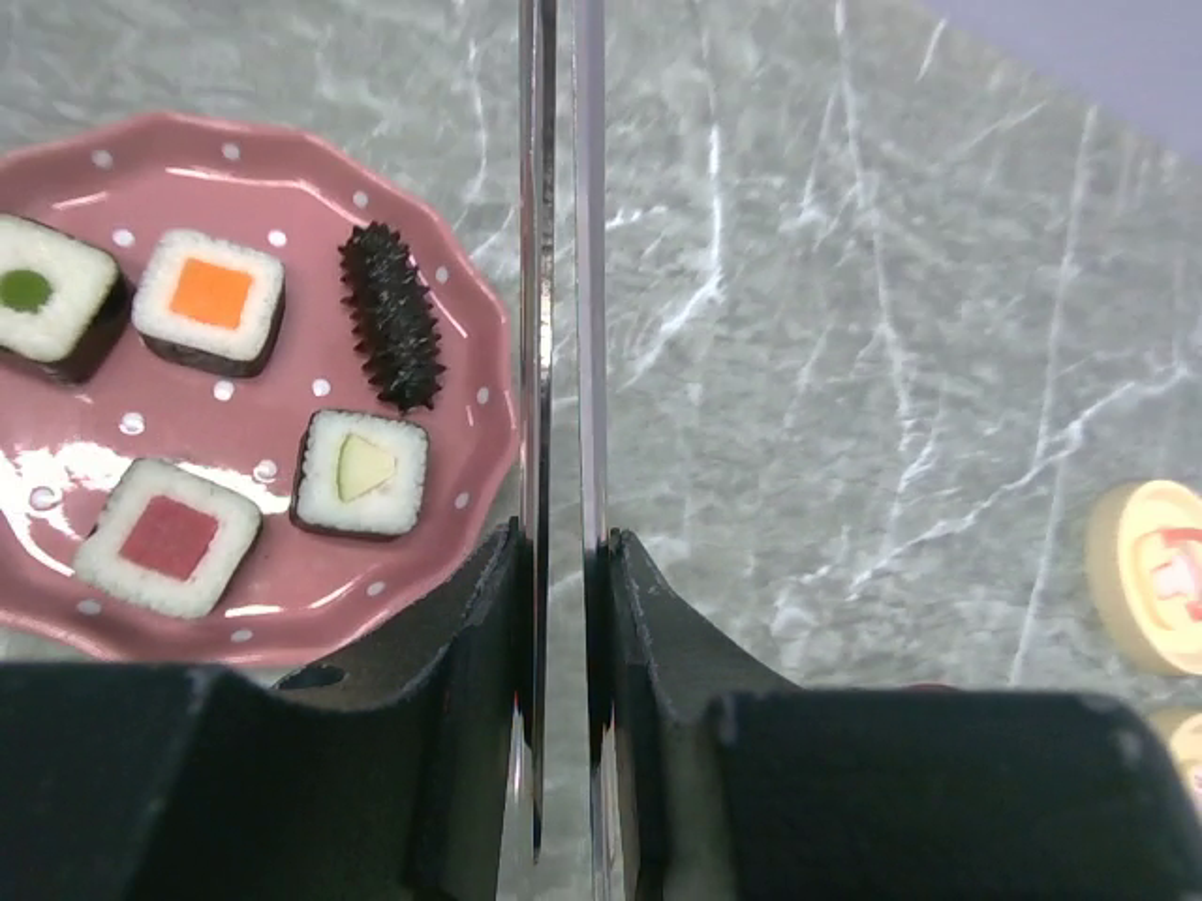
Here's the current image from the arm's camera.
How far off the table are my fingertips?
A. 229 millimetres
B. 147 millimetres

B.

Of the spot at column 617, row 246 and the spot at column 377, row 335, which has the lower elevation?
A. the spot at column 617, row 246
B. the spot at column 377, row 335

A.

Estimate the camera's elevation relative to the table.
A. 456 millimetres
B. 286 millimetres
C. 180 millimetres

B.

